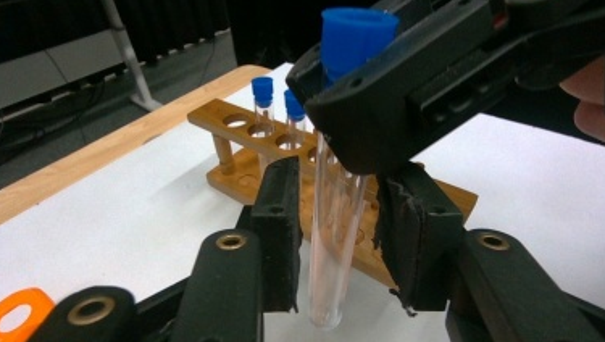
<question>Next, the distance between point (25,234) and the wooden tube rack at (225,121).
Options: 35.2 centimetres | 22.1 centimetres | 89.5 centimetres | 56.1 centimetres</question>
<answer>22.1 centimetres</answer>
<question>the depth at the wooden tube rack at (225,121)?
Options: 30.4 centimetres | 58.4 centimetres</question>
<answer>30.4 centimetres</answer>
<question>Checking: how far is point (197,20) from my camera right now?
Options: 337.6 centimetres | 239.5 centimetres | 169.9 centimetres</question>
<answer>239.5 centimetres</answer>
